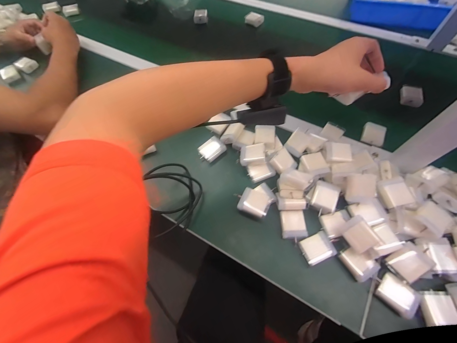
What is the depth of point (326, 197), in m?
0.365
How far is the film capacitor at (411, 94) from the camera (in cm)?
49.6
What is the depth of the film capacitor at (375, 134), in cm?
45.2
